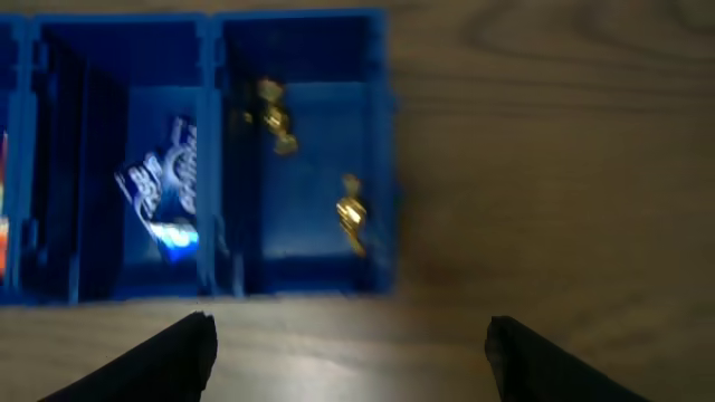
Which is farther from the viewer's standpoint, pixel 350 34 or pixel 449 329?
pixel 449 329

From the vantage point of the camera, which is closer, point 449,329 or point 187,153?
point 187,153

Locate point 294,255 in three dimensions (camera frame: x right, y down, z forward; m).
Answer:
(-0.045, 0.037, 0.270)

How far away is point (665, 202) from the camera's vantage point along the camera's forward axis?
28.6 cm

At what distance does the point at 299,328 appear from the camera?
0.870 feet

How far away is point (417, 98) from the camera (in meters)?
0.288

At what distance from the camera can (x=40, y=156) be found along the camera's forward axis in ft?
0.648

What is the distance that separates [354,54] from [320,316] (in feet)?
0.608

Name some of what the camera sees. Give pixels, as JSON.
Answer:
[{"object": "blue tray", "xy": [303, 280]}]

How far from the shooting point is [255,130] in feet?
0.868

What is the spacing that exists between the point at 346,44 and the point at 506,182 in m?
0.158

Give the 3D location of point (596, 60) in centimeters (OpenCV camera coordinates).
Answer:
(19.7, -11.8, 29.7)

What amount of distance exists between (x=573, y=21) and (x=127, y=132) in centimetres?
36.5

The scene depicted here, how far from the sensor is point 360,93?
28.4cm

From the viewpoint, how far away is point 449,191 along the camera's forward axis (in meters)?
0.280

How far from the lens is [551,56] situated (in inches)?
11.63

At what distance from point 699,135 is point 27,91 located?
1.524 feet
